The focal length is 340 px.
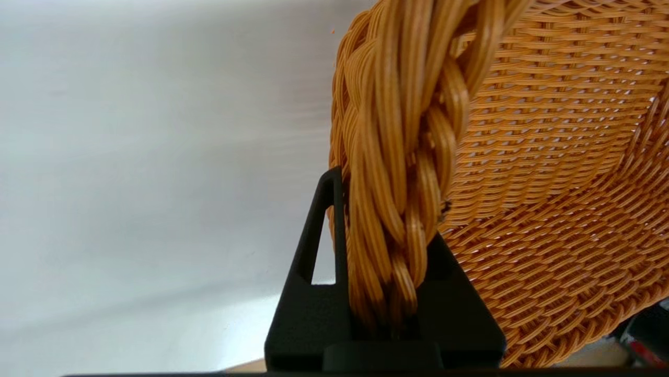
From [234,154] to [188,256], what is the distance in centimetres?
7.5

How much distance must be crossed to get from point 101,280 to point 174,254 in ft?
0.148

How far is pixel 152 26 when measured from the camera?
157 mm

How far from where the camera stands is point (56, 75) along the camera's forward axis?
153 mm

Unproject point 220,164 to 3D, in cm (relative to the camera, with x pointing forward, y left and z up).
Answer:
(19.9, 7.0, 1.7)

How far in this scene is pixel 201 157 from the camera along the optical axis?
0.633ft

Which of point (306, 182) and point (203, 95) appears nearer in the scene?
point (203, 95)

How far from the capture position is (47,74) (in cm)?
15.1

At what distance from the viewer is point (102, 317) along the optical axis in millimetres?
217

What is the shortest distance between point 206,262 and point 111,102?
0.363ft

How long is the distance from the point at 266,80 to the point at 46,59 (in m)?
0.097

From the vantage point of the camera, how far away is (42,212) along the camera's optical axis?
6.95 inches

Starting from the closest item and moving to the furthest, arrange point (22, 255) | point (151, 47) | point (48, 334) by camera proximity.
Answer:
point (151, 47) → point (22, 255) → point (48, 334)

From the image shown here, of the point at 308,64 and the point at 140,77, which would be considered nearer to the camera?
the point at 140,77

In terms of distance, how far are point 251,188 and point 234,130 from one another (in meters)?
0.038

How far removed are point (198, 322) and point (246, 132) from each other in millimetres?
147

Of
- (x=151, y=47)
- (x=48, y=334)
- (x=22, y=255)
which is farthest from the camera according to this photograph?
(x=48, y=334)

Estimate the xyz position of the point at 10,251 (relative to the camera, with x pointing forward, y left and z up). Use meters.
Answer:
(0.180, 0.177, -0.031)

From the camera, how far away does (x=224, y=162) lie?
0.652ft

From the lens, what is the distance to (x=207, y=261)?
22.4cm

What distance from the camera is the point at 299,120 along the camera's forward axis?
20.3 centimetres

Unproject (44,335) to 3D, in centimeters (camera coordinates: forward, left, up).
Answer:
(21.0, 18.5, -8.9)

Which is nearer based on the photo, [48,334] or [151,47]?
[151,47]
